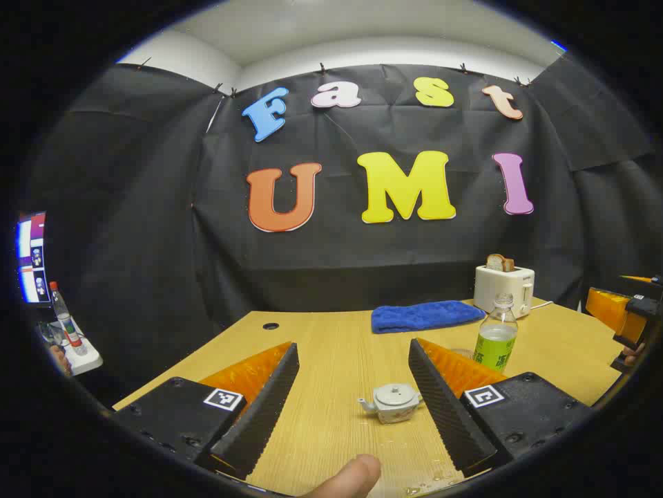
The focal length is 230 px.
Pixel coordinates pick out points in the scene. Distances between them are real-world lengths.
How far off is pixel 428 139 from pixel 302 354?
891 mm

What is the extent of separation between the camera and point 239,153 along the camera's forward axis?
0.803m

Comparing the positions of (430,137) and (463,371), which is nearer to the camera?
(463,371)

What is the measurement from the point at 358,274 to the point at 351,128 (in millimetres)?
622

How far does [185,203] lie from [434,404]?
95.8 centimetres

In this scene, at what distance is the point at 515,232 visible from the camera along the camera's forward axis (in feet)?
2.015

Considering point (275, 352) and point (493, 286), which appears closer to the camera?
point (275, 352)

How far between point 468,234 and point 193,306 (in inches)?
41.98

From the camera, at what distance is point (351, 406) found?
26.0 cm

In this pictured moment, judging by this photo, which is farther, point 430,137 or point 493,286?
point 430,137

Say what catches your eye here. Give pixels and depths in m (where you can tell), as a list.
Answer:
- bottle (496, 332): 0.203 m
- white toaster (504, 289)
- small white teapot (393, 403): 0.185 m
- folded blue towel (426, 317): 0.548 m

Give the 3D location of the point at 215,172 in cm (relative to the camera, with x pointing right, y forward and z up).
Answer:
(-48.8, 77.6, 35.7)

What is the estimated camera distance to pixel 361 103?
0.740 m

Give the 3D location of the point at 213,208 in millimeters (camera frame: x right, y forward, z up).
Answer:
(-469, 770, 180)

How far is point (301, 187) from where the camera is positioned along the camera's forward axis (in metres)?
0.764

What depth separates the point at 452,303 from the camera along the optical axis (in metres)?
0.588

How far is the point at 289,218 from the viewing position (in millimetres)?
762

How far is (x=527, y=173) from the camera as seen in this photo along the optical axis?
58.4cm
